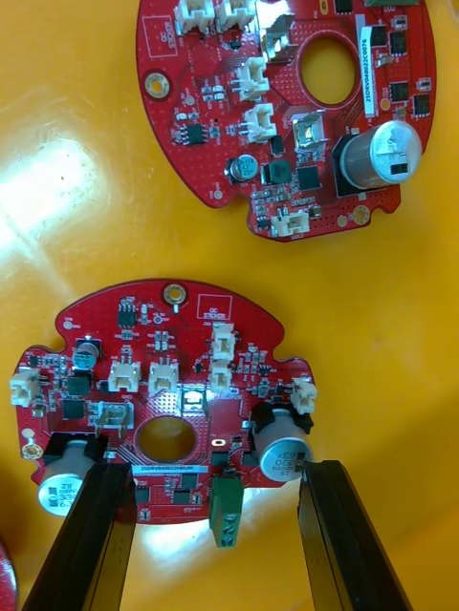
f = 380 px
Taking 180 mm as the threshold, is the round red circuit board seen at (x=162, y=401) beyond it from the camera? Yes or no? no
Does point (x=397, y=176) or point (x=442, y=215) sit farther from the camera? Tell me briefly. The farther one is point (x=442, y=215).
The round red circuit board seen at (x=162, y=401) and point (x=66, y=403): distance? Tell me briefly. My estimate is 28 mm.
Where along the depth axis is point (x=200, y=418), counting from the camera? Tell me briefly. I'd estimate 120 mm.
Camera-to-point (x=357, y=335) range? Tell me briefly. Somewhere near 130 mm.
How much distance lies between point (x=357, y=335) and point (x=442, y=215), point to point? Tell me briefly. Estimated: 49 mm.
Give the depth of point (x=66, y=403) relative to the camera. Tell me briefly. Estimated at 112 mm.
